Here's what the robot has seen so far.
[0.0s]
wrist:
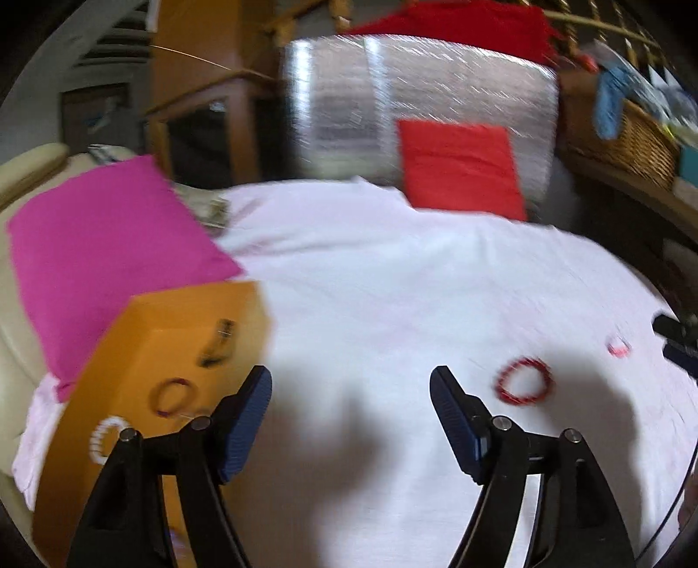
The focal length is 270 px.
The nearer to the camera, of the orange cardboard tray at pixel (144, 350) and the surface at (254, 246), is the orange cardboard tray at pixel (144, 350).
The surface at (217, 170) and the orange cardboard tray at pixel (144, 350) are 69.3 cm apart.
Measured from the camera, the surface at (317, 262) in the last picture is 44.4 cm away.
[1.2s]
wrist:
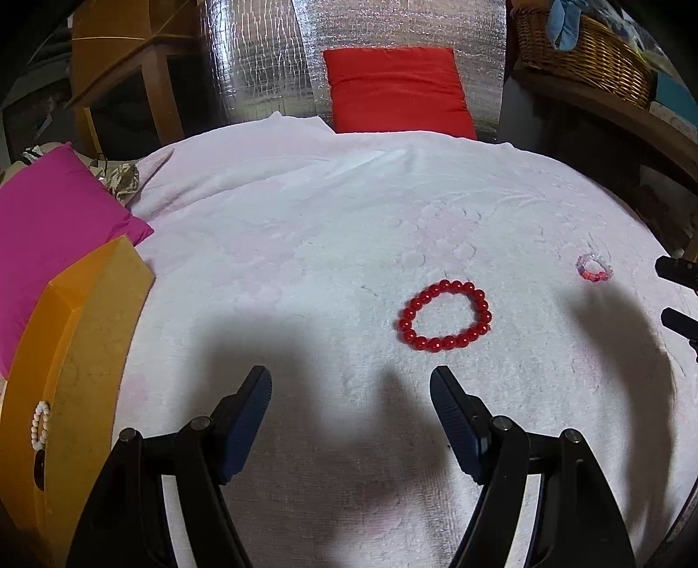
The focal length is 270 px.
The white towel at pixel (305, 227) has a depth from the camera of 26.3 cm.
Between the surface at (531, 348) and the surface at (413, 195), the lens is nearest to the surface at (531, 348).
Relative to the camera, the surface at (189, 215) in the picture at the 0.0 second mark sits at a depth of 40.8 cm.
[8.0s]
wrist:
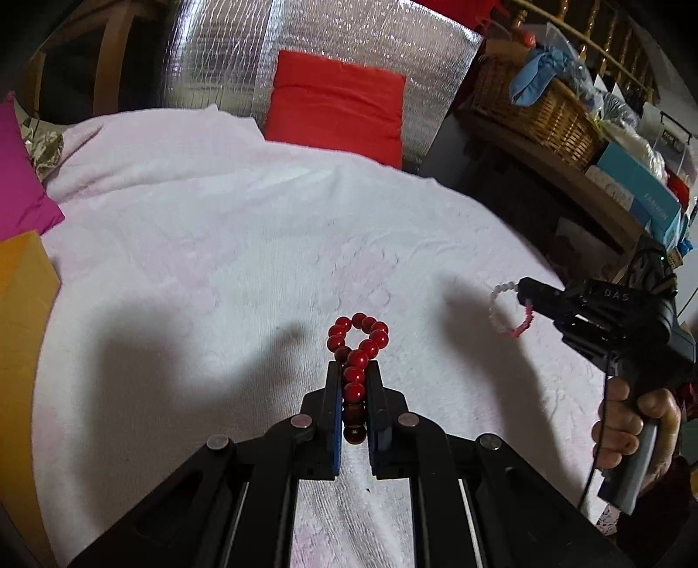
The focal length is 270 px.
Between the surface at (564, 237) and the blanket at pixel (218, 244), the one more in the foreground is the blanket at pixel (218, 244).
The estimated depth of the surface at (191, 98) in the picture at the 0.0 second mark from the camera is 55.5 cm.
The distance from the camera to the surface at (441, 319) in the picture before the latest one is 17.7 cm.
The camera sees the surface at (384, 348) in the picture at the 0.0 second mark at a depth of 27.6 cm.
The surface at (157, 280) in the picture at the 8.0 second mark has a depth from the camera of 18.4 cm.
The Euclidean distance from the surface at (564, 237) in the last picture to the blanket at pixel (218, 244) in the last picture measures 98.1 cm.
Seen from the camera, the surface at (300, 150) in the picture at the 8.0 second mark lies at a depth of 45.6 cm.
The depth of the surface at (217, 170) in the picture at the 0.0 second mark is 73.6 cm.
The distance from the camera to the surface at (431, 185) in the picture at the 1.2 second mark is 30.8 cm.
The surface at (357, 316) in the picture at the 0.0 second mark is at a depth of 31.9 cm.
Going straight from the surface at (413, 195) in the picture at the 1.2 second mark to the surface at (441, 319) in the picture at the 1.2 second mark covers 17.6 cm.
